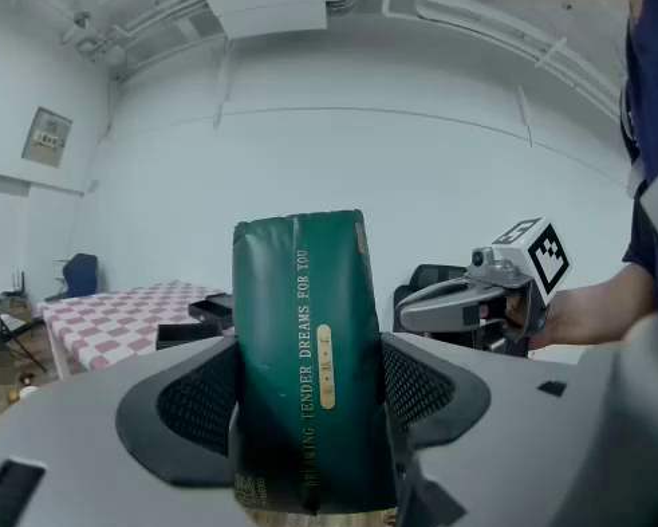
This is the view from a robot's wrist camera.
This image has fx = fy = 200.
How far back from the lens is pixel x=359, y=75? Use a full sentence.
Along the camera's viewing axis, pixel x=359, y=75 is 3.8 ft out.
If you stretched a string from pixel x=145, y=153 straight to pixel x=140, y=268, how long would it be? Use a full sentence.
Taking depth into account, pixel x=145, y=153 and pixel x=140, y=268 are 3.7 ft apart.
how far between pixel x=126, y=310 and pixel x=174, y=121
Use a full sentence.
Taking depth into account, pixel x=126, y=310 and pixel x=174, y=121 are 5.6 ft apart.
